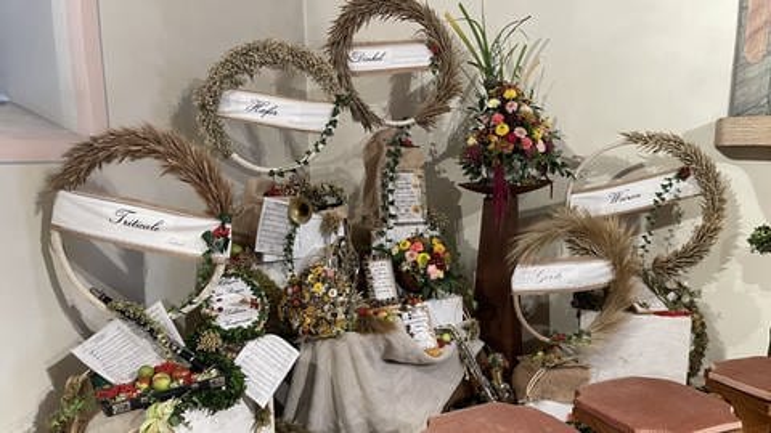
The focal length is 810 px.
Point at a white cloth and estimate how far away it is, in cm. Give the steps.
Pixel: (130, 223)
Endpoints: (53, 209), (204, 242)
Apparent span = √((204 - 53)² + (242 - 209)²) = 155 px
Actual span ≈ 58.3 cm
Depth = focal length · actual span / apparent span = 810 · 58.3 / 155 = 304.7 cm
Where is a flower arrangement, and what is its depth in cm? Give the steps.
Pixel: (506, 113)
Endpoints: (482, 16), (519, 185)
Apparent span = √((519 - 482)² + (185 - 16)²) = 173 px
Actual span ≈ 80.5 cm
Depth = focal length · actual span / apparent span = 810 · 80.5 / 173 = 376.9 cm
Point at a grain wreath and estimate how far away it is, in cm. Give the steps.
Pixel: (171, 164)
Endpoints: (65, 162), (228, 230)
Apparent span = √((228 - 65)² + (230 - 162)²) = 177 px
Actual span ≈ 67.5 cm
Depth = focal length · actual span / apparent span = 810 · 67.5 / 177 = 308.9 cm
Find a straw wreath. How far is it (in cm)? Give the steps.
Pixel: (155, 149)
Endpoints: (69, 149), (228, 183)
Apparent span = √((228 - 69)² + (183 - 149)²) = 163 px
Actual span ≈ 61.8 cm
Depth = focal length · actual span / apparent span = 810 · 61.8 / 163 = 307.1 cm
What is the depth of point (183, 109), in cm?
396.7
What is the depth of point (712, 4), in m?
3.890
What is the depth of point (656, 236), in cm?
412.8
